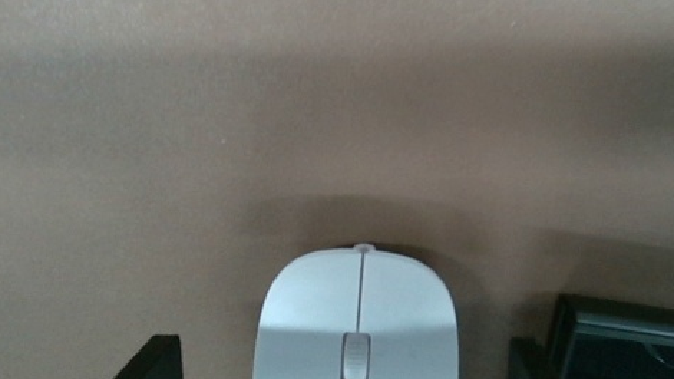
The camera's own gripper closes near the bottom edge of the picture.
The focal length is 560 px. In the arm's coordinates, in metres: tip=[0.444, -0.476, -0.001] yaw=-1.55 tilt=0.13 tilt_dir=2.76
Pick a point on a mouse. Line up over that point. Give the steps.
Mouse: pixel (357, 372)
Where the gripper would land: (345, 371)
Gap right in the image: about 0.005 m
Gap up in the image: about 0.010 m
Image right, in the arm's axes = (cos(yaw), sin(yaw)) = (cos(-1.55), sin(-1.55)) = (0.021, -1.000)
Image up, in the arm's axes = (-sin(yaw), cos(yaw)) = (1.000, 0.021)
Move = gap right * image right + gap up * image up = 0.005 * (0.021, -1.000) + 0.010 * (1.000, 0.021) = (0.010, -0.005) m
Target = tip + move = (0.444, -0.476) + (0.010, -0.005) = (0.454, -0.481) m
Length of the move = sqrt(0.010^2 + (-0.005)^2) = 0.011 m
Already lined up (within 0.02 m)? 0.011 < 0.02, so yes
